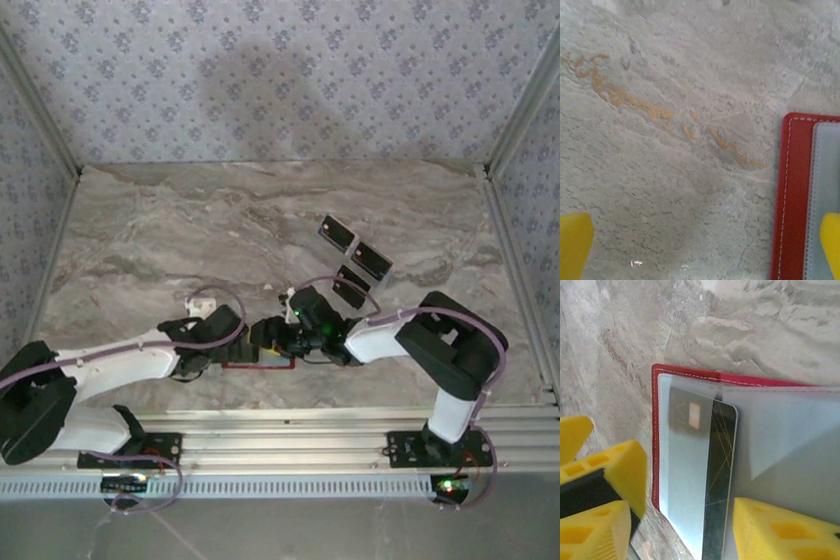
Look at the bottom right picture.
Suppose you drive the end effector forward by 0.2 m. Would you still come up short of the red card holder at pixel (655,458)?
No
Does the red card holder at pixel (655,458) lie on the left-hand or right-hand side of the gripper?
left
